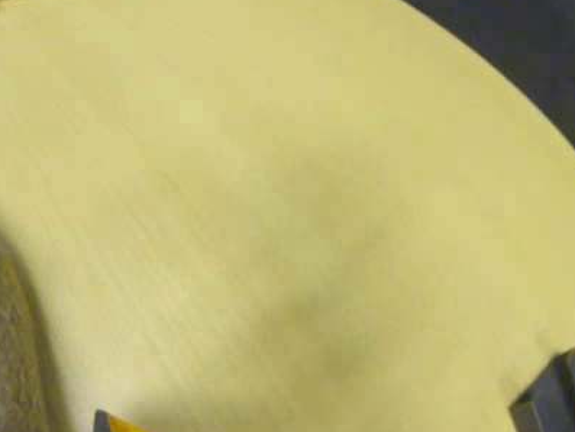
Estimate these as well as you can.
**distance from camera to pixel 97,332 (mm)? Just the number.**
205

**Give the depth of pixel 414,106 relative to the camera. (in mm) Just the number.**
355

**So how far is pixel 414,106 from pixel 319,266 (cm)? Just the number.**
17.9

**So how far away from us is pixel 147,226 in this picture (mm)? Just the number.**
243

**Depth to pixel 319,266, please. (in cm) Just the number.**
25.9

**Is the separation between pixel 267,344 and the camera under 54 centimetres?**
yes

